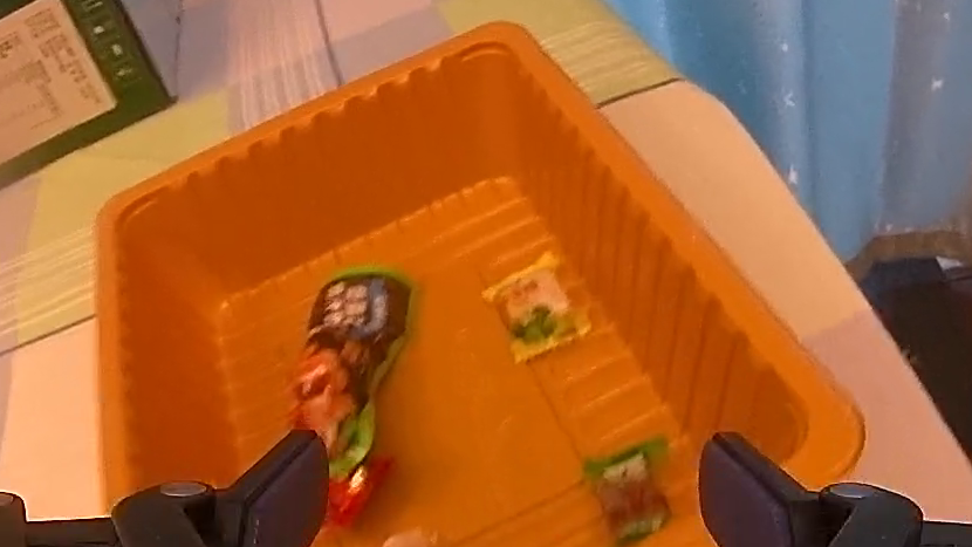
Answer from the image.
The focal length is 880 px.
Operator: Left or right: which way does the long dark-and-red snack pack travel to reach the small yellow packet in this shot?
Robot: right
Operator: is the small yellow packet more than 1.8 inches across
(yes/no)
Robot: no
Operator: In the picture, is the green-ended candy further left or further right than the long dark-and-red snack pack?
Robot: right
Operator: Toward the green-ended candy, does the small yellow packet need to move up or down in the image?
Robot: down
